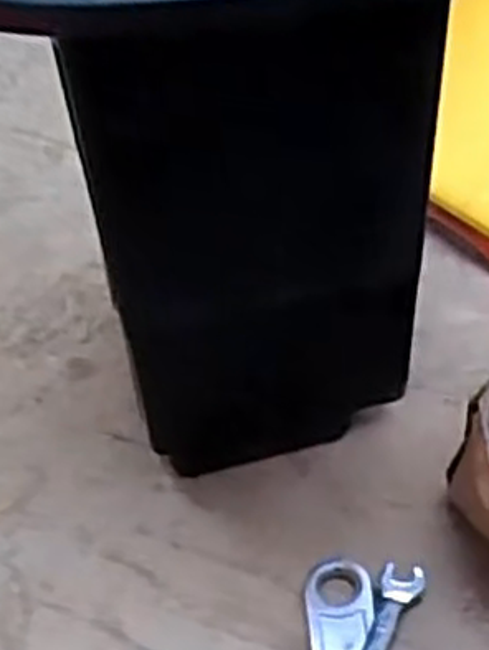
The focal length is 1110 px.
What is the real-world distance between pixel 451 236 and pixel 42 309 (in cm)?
30.0

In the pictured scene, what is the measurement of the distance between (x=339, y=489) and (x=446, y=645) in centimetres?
12.6

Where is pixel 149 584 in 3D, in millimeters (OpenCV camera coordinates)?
(-53, 149, 641)

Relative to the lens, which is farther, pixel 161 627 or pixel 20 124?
pixel 20 124

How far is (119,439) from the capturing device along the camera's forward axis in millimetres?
717

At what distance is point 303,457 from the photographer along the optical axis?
0.690 metres

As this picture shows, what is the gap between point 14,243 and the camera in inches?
33.62

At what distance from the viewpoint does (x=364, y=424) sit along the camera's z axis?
2.316 feet

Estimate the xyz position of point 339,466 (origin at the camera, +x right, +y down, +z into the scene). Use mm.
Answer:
(60, 89, 691)

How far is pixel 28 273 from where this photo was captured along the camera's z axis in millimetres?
827

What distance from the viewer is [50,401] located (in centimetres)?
74.4

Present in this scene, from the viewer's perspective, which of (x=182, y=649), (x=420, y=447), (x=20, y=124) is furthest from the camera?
(x=20, y=124)

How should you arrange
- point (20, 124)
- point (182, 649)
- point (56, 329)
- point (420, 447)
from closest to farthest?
point (182, 649) → point (420, 447) → point (56, 329) → point (20, 124)

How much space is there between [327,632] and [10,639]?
17.4 centimetres

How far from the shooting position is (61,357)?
773 millimetres

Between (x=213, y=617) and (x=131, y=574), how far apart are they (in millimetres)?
57

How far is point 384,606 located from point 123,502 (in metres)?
0.176

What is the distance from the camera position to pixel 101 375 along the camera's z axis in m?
0.754

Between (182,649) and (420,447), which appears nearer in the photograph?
(182,649)

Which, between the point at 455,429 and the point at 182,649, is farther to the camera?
the point at 455,429

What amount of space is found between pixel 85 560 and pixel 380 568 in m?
0.172

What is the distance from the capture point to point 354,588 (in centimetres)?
61.7

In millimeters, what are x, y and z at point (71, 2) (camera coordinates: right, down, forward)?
(-55, -105, 379)
